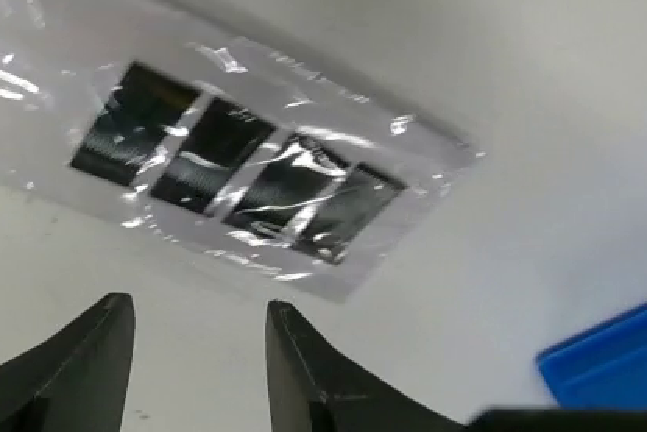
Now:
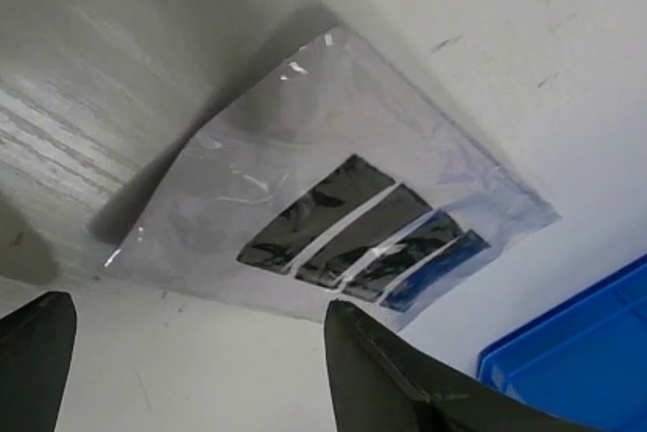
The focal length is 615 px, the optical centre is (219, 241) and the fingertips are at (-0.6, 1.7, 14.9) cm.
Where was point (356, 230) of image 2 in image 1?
[195, 148]
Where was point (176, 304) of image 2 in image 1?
[45, 211]
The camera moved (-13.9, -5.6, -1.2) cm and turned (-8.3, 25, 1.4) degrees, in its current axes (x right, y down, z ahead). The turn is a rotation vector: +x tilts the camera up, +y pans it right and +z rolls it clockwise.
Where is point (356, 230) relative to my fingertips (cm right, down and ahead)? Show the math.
Match in image 1: (195, 148)
Lens distortion: small
With the camera's turn undone = (195, 148) rotated by (8.3, -25, -1.4) degrees = (-109, 39)
Shift in x = -109 − 356 = -465 px
Pixels from centre = -109 − 219 = -328 px
Depth = (focal length × move right − pixels from centre × move ahead) / shift = (615 × (-13.9) − (-328) × (-1.2)) / (-465) = (-8548.5 − 393.6) / (-465) = -8942.1 / (-465) = 19.2 cm
Right of the camera = (x − centre x) × depth / focal length = (356 − 219) × 19.2 / 615 = 4.3 cm
Down from the camera = (y − centre y) × depth / focal length = (230 − 241) × 19.2 / 615 = -0.3 cm
Offset = (right, down, depth) − fingertips = (4.3, -0.3, 19.2) − (-0.6, 1.7, 14.9) = (4.9, -2.0, 4.3) cm
Between the fingers? no
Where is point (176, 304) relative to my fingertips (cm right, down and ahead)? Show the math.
Match in image 1: (45, 211)
Lens distortion: small
With the camera's turn undone = (45, 211) rotated by (8.3, -25, -1.4) degrees = (-323, 107)
Shift in x = -323 − 176 = -499 px
Pixels from centre = -323 − 219 = -542 px
Depth = (focal length × move right − pixels from centre × move ahead) / shift = (615 × (-13.9) − (-542) × (-1.2)) / (-499) = (-8548.5 − 650.4) / (-499) = -9198.9 / (-499) = 18.4 cm
Right of the camera = (x − centre x) × depth / focal length = (176 − 219) × 18.4 / 615 = -1.3 cm
Down from the camera = (y − centre y) × depth / focal length = (304 − 241) × 18.4 / 615 = 1.9 cm
Offset = (right, down, depth) − fingertips = (-1.3, 1.9, 18.4) − (-0.6, 1.7, 14.9) = (-0.7, 0.2, 3.5) cm
Between the fingers? no
